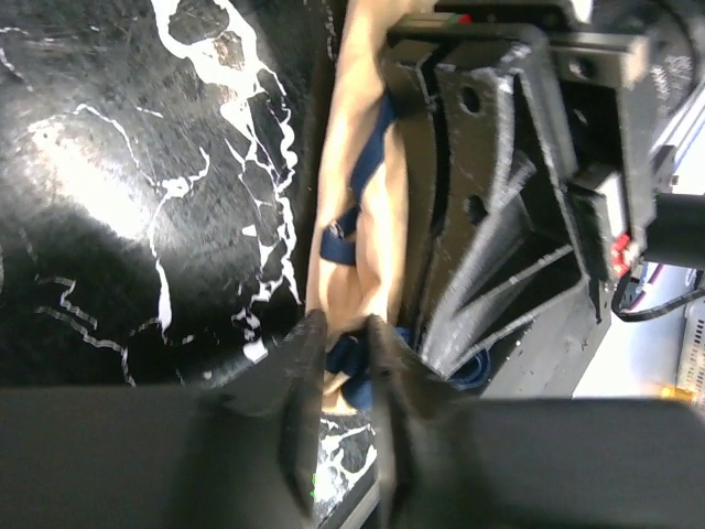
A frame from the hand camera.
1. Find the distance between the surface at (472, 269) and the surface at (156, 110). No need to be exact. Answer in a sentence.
The estimated distance from the surface at (156, 110) to the surface at (472, 269) is 10 cm.
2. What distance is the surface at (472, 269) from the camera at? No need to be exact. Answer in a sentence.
In this image, the depth of the surface at (472, 269) is roughly 14 cm.
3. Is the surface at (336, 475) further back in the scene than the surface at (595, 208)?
yes
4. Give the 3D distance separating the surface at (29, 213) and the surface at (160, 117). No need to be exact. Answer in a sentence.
The distance of the surface at (29, 213) from the surface at (160, 117) is about 4 cm.
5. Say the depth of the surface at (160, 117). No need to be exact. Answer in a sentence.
The camera is separated from the surface at (160, 117) by 11 cm.
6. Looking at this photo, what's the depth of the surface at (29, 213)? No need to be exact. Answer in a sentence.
Seen from the camera, the surface at (29, 213) lies at a depth of 9 cm.
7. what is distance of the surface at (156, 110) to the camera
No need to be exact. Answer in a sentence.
The camera depth at the surface at (156, 110) is 11 cm.
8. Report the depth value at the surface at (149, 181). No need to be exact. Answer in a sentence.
Along the camera's viewing axis, the surface at (149, 181) is 11 cm out.
